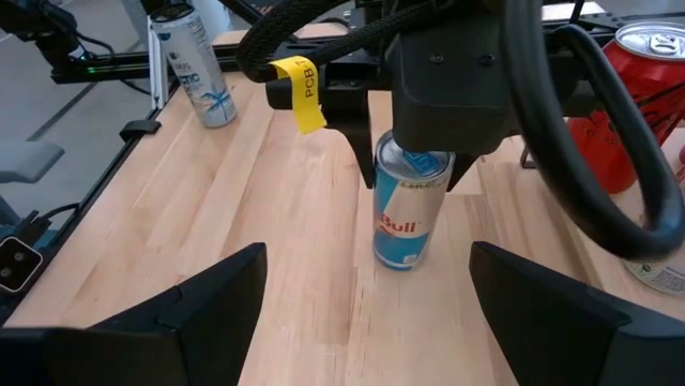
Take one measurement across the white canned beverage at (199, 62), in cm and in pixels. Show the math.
Physical span ≈ 5.4 cm
Opposite edges: (177, 74), (214, 55)
Apparent span = √((214 − 177)² + (74 − 55)²) = 42 px
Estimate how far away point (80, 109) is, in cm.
233.7
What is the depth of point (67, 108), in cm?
234.4
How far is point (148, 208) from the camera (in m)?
0.417
